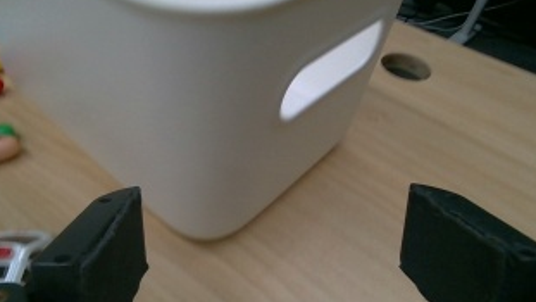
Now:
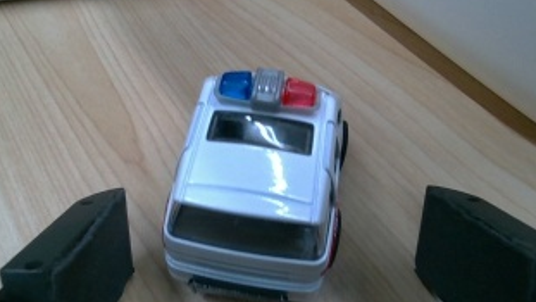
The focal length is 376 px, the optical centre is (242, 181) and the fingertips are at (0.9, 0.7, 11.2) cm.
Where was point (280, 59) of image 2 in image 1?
[48, 211]
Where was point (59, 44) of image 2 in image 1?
out of view
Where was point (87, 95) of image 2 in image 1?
out of view
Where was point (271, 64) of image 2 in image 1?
[42, 216]
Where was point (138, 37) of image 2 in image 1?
out of view
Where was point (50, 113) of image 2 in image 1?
out of view
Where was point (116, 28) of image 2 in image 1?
out of view
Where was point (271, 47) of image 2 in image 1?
[43, 202]
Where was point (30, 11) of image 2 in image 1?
out of view
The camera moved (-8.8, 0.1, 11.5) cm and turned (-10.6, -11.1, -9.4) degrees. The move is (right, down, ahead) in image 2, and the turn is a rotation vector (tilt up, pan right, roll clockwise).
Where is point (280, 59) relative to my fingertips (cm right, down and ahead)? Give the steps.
In image 1: (48, 211)
Lens distortion: small
Corrected for the turn = (48, 211) rotated by (10.6, 11.1, 9.4) degrees = (135, 117)
Shift in x = 135 - 280 = -145 px
Pixels from centre = 135 - 242 = -107 px
Depth = (focal length × move right - pixels from centre × move ahead) / shift = (376 × (-8.8) - (-107) × 11.5) / (-145) = (-3308.8 - (-1230.5)) / (-145) = -2078.3 / (-145) = 14.3 cm
Right of the camera = (x - centre x) × depth / focal length = (280 - 242) × 14.3 / 376 = 1.4 cm
Down from the camera = (y - centre y) × depth / focal length = (59 - 181) × 14.3 / 376 = -4.6 cm
From the fingertips = (right, down, depth) - fingertips = (1.4, -4.6, 14.3) - (0.9, 0.7, 11.2) = (0.5, -5.3, 3.1) cm
Between the fingers? no
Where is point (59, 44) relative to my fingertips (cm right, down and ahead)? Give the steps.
In image 1: out of view, so can't triangulate
Depth ≈ 14.4 cm
Right of the camera = (x - centre x) × depth / focal length = (59 - 242) × 14.4 / 376 = -7.0 cm
Down from the camera = (y - centre y) × depth / focal length = (44 - 181) × 14.4 / 376 = -5.2 cm
From the fingertips = (right, down, depth) - fingertips = (-7.0, -5.2, 14.4) - (0.9, 0.7, 11.2) = (-7.9, -5.9, 3.2) cm
Between the fingers? no
